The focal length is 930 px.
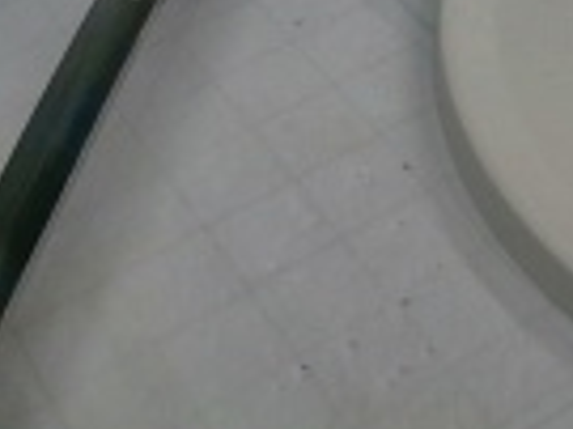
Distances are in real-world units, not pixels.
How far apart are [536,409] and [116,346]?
0.087 m

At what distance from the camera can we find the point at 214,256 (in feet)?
0.674

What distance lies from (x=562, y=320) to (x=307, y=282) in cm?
5.4

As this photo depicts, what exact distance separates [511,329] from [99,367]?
0.086 m

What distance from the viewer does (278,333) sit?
0.631ft

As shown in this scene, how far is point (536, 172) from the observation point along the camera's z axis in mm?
198

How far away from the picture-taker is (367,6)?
248mm

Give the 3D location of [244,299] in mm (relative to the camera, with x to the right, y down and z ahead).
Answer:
(-9, 19, 198)

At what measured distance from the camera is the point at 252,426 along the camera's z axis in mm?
180

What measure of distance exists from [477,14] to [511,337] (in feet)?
0.270

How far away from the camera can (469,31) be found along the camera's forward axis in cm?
22.4

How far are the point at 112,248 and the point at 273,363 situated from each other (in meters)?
0.048

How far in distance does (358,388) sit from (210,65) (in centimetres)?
9.8

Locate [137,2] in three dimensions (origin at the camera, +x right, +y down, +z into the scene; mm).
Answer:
(-36, -51, 233)

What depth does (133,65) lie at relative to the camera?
0.243 m

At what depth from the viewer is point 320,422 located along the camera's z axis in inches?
7.08

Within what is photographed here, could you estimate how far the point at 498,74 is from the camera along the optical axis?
0.215 m

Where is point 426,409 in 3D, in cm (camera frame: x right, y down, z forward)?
(2.8, 3.9, 17.9)
